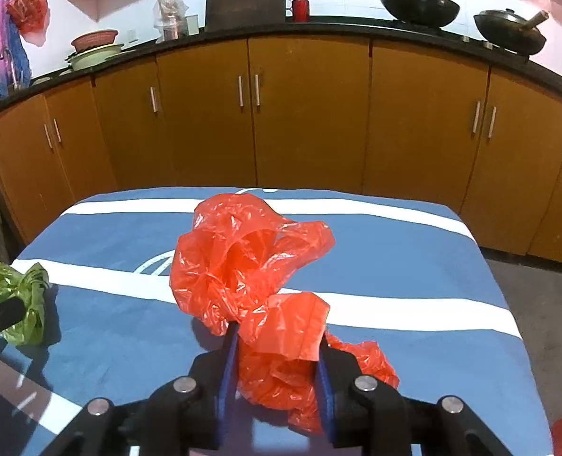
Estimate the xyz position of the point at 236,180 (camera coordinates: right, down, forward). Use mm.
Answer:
(-169, -185, 1095)

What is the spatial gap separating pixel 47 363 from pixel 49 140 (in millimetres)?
1123

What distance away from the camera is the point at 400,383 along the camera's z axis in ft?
0.477

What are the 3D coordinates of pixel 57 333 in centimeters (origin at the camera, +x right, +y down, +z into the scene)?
(-18.7, 8.3, 17.6)

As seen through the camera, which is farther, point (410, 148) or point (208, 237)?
point (410, 148)

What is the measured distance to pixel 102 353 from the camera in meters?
0.166

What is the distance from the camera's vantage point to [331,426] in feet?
0.203

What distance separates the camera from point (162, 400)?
0.209ft

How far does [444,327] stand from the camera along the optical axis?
175mm

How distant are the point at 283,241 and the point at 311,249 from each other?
0.039 feet

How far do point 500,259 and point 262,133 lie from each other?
1.061 meters

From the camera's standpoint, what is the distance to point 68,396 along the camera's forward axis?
0.133m

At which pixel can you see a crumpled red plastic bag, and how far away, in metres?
(249, 262), 0.121 metres

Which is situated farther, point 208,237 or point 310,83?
point 310,83

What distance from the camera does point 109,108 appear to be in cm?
105.2

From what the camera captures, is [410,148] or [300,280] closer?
[300,280]

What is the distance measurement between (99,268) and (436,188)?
0.967 meters

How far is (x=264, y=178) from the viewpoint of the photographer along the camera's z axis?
41.70 inches
